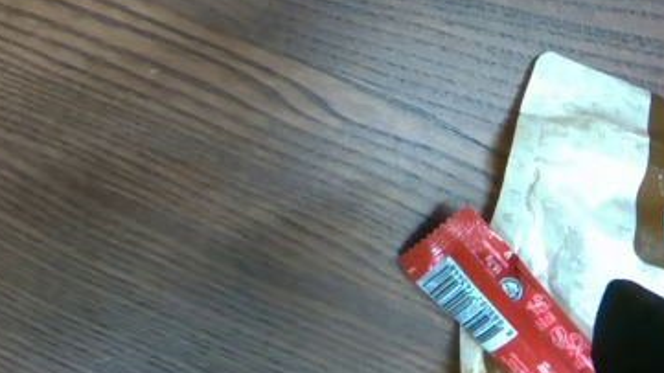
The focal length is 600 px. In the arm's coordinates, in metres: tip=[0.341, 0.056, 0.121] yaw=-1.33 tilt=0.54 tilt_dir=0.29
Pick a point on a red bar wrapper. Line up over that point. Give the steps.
Red bar wrapper: pixel (462, 265)
Going straight down, the gripper lands at: (276, 221)
Error right in the picture ≈ 0.064 m
Error up in the picture ≈ -0.013 m
Picture right, in the arm's axes = (cos(yaw), sin(yaw)) = (cos(-1.33), sin(-1.33)) = (0.238, -0.971)
Picture up, in the arm's axes = (-sin(yaw), cos(yaw)) = (0.971, 0.238)
Move = error right × picture right + error up × picture up = 0.064 × (0.238, -0.971) + (-0.013) × (0.971, 0.238) = (0.003, -0.065) m
New position = tip + move = (0.341, 0.056) + (0.003, -0.065) = (0.344, -0.009) m
Length of the move = √(0.003² + (-0.065)²) = 0.065 m
Already lined up (within 0.02 m)? 0.065 ≥ 0.02, so no
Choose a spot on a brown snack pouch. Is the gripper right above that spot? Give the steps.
Brown snack pouch: pixel (663, 195)
Going straight down, the gripper lands at: (276, 221)
Error right in the picture ≈ 0.134 m
Error up in the picture ≈ 0.012 m
Picture right, in the arm's axes = (cos(yaw), sin(yaw)) = (cos(-1.33), sin(-1.33)) = (0.238, -0.971)
Picture up, in the arm's axes = (-sin(yaw), cos(yaw)) = (0.971, 0.238)
Move = error right × picture right + error up × picture up = 0.134 × (0.238, -0.971) + 0.012 × (0.971, 0.238) = (0.044, -0.127) m
New position = tip + move = (0.341, 0.056) + (0.044, -0.127) = (0.385, -0.071) m
Length of the move = √(0.044² + (-0.127)²) = 0.134 m
Lined up (within 0.02 m)? 0.134 ≥ 0.02, so no
